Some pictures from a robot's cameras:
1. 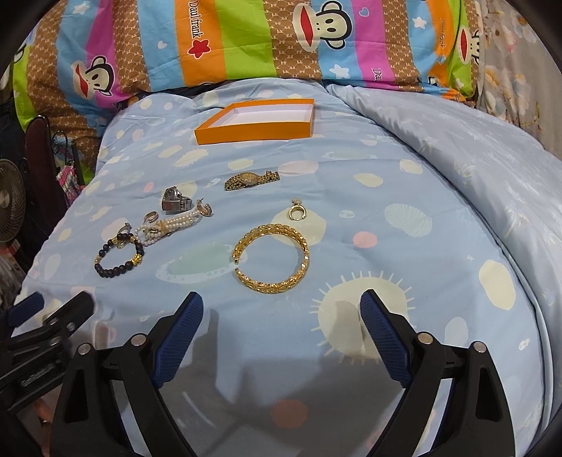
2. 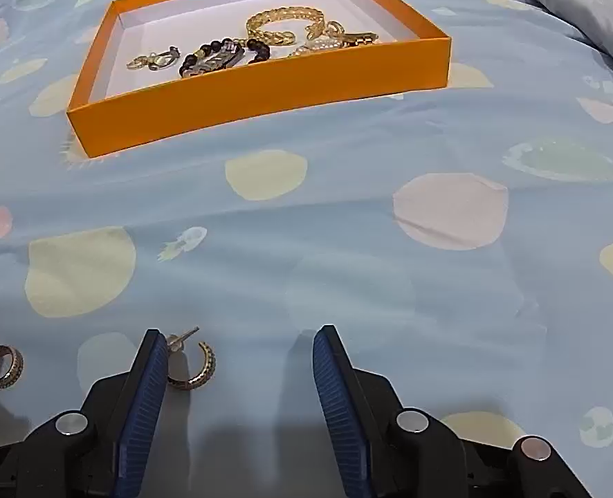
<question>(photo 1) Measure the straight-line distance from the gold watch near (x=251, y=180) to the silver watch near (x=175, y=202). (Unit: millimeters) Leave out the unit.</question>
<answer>87</answer>
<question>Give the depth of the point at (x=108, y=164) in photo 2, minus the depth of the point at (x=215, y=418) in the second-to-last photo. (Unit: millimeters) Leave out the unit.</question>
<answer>111</answer>
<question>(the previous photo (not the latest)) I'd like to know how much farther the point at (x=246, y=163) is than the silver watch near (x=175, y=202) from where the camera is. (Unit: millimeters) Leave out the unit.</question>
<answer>63</answer>
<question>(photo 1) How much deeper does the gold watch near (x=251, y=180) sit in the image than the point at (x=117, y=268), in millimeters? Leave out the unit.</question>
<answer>71</answer>
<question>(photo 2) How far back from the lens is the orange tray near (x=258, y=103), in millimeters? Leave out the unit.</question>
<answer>204</answer>
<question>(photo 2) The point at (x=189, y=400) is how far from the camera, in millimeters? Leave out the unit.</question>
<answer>121</answer>
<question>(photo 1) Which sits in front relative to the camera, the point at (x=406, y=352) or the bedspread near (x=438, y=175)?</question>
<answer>point at (x=406, y=352)</answer>
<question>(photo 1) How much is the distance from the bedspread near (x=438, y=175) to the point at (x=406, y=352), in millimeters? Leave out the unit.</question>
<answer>269</answer>
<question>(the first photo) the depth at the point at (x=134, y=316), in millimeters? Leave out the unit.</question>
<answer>132</answer>
